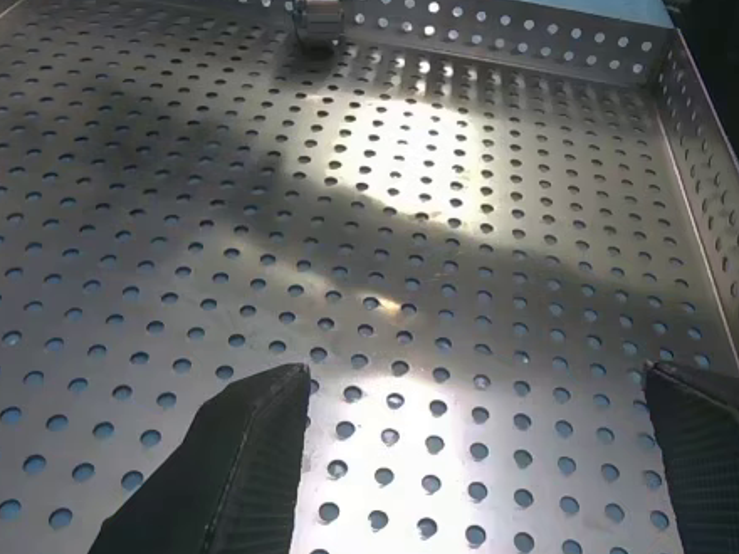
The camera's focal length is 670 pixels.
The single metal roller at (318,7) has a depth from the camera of 39.3 cm.
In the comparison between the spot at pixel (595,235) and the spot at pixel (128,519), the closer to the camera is the spot at pixel (128,519).
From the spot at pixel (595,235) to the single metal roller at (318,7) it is 21.2 cm.
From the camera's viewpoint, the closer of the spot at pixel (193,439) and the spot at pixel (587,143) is the spot at pixel (193,439).
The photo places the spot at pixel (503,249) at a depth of 28.9 cm.
